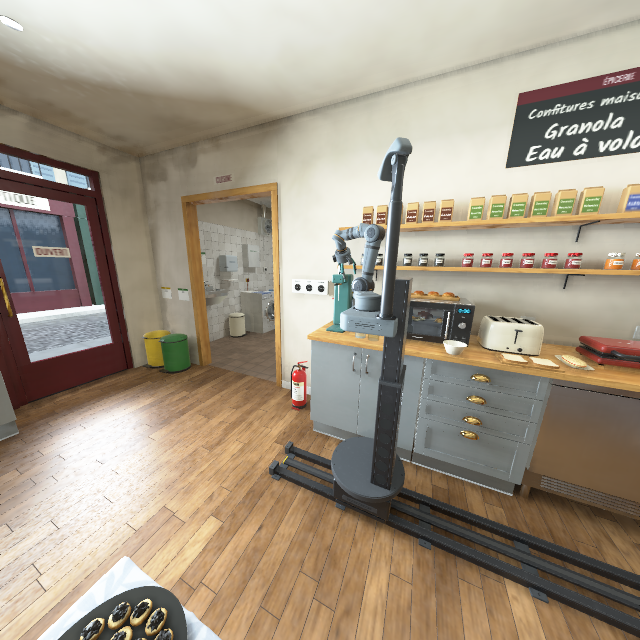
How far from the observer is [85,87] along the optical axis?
1755 millimetres

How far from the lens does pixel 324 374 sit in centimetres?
177.5

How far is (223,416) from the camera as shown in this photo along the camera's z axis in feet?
7.14

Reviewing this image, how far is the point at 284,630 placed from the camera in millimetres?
909

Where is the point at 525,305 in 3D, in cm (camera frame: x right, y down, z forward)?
(147.7, -10.4, 164.4)

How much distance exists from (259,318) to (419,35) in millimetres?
4178

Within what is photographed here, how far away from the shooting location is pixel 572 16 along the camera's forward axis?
47.32 inches

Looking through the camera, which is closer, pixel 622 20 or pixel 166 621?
pixel 166 621

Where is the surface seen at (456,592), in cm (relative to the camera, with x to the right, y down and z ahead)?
(61.1, 122.0, 102.5)

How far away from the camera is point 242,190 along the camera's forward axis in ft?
7.81

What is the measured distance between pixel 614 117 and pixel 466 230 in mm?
865

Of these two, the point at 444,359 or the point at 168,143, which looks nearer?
the point at 444,359

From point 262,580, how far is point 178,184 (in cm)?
358.1

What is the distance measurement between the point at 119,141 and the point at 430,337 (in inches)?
148.28

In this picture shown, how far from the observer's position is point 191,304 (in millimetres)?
3077

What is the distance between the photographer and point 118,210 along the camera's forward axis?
2785mm

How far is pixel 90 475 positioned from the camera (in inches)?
61.13

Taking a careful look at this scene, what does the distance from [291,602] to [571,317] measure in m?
2.28

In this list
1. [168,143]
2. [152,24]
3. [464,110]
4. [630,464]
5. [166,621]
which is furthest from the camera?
[168,143]

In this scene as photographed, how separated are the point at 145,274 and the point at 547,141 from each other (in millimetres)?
4203

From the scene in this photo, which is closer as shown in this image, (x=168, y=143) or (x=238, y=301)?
(x=168, y=143)

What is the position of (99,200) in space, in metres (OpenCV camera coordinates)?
(-2.542, -1.378, 2.638)

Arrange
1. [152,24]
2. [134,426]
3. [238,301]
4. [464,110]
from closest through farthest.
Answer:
[152,24] → [464,110] → [134,426] → [238,301]
